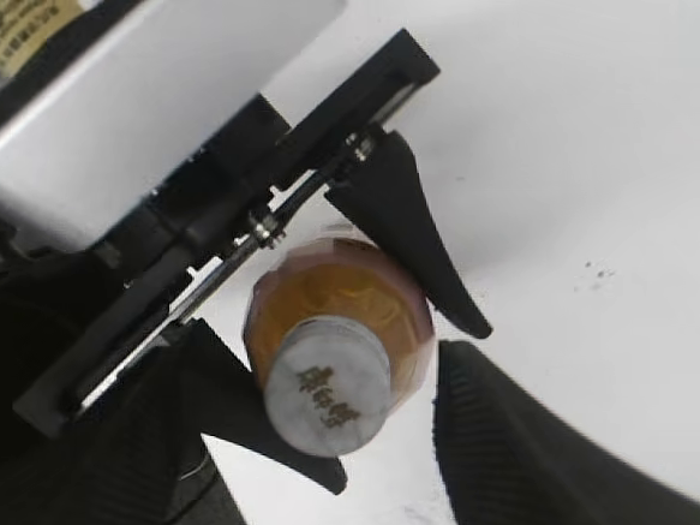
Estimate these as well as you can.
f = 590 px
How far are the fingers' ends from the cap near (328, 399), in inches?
0.8 in
